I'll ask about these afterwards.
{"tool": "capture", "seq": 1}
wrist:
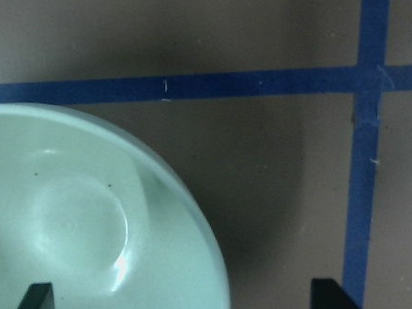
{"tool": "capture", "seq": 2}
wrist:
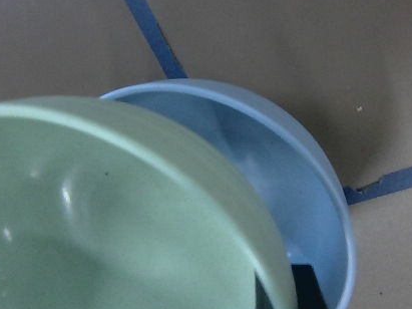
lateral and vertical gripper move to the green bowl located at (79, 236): 7.6 centimeters to the left, 1.4 centimeters up
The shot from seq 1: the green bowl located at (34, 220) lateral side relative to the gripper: left
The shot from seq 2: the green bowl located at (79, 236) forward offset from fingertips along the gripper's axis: 1.6 centimeters
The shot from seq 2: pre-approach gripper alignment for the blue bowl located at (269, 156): 0.4 centimeters to the left, 3.7 centimeters up
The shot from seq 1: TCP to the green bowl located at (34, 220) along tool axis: 3.5 centimeters
